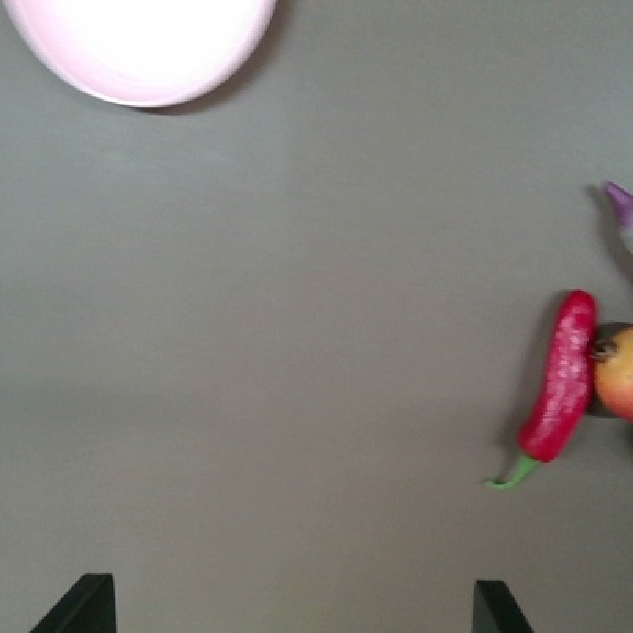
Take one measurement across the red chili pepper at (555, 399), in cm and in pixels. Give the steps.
Real size ≈ 15.6 cm
Edge pixels: (521, 481), (596, 304)
Size in the image = √((596 - 521)² + (481 - 304)²) = 192 px
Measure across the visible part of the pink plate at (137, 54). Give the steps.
Real size ≈ 15.6 cm
Edge pixels: (35, 53), (250, 53)
Size in the image = 250 - 35 = 215 px
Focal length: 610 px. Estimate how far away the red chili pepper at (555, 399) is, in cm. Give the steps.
Distance from the camera = focal length · real size / size in the image = 610 · 15.6 / 192 = 49.6 cm
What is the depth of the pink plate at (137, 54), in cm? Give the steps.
Distance from the camera = focal length · real size / size in the image = 610 · 15.6 / 215 = 44.3 cm
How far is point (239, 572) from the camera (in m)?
0.571
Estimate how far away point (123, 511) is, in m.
0.564
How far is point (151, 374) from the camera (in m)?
0.522
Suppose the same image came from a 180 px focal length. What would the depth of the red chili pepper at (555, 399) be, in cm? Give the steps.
Distance from the camera = focal length · real size / size in the image = 180 · 15.6 / 192 = 14.6 cm
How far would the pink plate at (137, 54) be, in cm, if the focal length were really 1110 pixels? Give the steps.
Distance from the camera = focal length · real size / size in the image = 1110 · 15.6 / 215 = 80.5 cm
